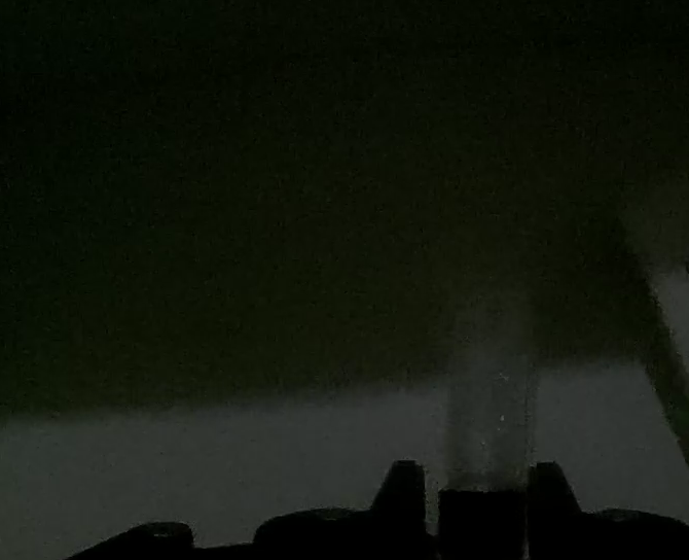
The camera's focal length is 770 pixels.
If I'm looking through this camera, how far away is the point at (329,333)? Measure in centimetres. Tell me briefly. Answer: The range from the camera to the point at (329,333) is 18.6 centimetres.
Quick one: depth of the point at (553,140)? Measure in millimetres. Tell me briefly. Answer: The distance between the lens and the point at (553,140) is 194 millimetres.
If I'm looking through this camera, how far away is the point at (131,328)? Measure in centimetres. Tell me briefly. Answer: From the lens, the point at (131,328) is about 18.9 centimetres away.
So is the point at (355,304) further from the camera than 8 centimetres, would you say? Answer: Yes.
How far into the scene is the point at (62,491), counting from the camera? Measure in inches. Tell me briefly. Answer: In this image, the depth of the point at (62,491) is roughly 7.2 inches.
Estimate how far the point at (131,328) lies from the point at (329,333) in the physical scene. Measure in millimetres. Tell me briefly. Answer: Taking depth into account, the point at (329,333) and the point at (131,328) are 50 millimetres apart.
